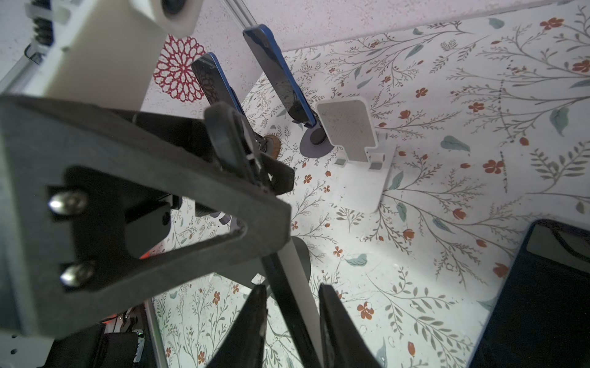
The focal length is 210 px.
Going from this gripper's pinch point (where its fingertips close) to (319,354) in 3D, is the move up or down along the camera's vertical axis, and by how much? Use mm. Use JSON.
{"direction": "down", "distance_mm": 22}

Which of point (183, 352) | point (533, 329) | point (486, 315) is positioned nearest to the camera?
point (533, 329)

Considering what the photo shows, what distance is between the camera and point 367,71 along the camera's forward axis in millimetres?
393

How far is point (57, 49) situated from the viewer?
2.46 inches

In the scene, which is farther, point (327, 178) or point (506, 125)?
point (327, 178)

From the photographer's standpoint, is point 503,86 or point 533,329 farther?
point 503,86

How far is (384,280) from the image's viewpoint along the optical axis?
230 mm

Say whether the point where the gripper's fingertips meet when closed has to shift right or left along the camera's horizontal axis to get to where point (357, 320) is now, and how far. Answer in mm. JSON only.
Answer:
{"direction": "right", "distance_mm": 72}

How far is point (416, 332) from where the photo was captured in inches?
7.72

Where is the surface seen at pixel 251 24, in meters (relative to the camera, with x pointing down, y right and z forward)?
(-0.463, -0.134, 0.655)

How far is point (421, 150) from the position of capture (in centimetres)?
27.1

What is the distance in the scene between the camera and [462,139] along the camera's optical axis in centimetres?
24.9

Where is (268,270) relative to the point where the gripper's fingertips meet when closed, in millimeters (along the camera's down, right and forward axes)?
(-18, -8, -15)

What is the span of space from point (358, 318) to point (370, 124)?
200 mm

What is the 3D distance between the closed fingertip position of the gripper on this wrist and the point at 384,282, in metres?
0.178

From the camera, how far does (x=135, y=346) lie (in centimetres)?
37.8

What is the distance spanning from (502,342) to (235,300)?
1.033ft

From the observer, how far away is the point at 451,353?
17.8 centimetres

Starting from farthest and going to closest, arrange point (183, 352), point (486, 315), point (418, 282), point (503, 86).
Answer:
point (183, 352)
point (503, 86)
point (418, 282)
point (486, 315)

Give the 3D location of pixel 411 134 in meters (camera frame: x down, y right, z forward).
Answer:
(-0.058, 0.165, 0.289)

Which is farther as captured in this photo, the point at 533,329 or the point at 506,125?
the point at 506,125

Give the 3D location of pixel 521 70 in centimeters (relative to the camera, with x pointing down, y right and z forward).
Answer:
(-12.1, 27.3, 24.6)

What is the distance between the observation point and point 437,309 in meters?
0.195

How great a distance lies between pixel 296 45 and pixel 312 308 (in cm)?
70.2

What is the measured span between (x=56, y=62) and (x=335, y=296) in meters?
0.119

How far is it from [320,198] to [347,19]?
1.362ft

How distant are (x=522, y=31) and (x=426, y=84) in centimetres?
11.5
